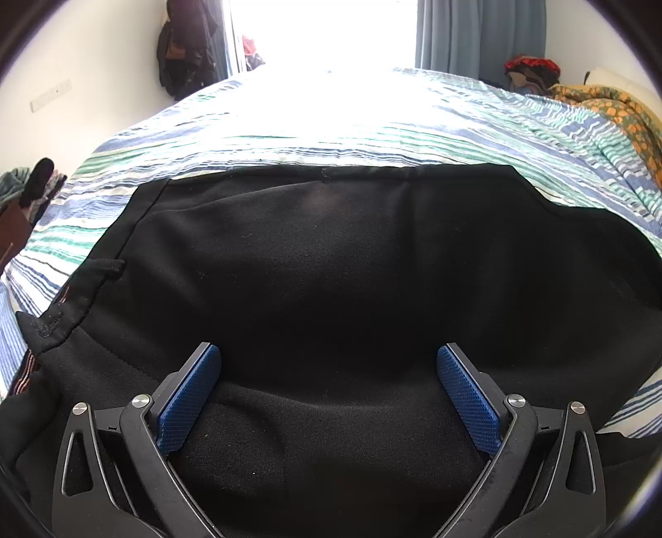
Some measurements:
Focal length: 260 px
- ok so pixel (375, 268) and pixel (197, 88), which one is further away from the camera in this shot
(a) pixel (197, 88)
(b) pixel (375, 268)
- (a)
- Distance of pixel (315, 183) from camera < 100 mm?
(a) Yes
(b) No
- (b)
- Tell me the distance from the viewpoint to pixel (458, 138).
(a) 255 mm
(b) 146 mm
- (a)
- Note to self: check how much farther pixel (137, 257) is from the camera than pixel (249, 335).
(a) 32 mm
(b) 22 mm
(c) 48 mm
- (b)
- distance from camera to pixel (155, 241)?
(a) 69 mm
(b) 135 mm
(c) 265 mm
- (b)
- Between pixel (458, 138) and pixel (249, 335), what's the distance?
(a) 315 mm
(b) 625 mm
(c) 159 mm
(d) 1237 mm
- (a)
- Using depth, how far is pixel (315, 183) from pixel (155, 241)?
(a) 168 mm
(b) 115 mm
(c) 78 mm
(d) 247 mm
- (b)
